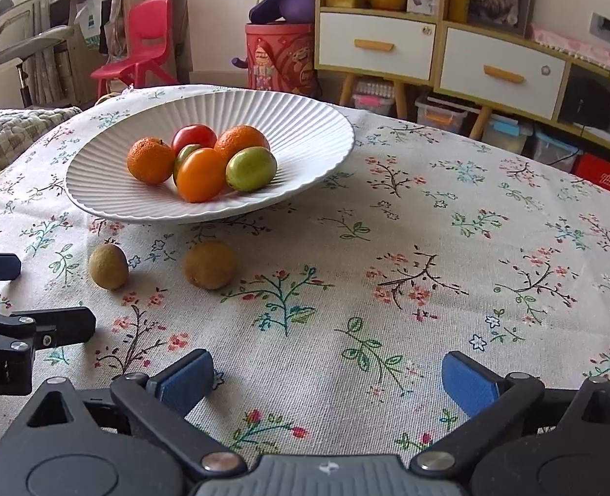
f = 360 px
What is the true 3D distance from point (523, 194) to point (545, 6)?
112.5 centimeters
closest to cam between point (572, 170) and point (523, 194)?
Point (523, 194)
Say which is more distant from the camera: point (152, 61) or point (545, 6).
Point (152, 61)
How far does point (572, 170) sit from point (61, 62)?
242.8 centimeters
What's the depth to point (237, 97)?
32.1 centimeters
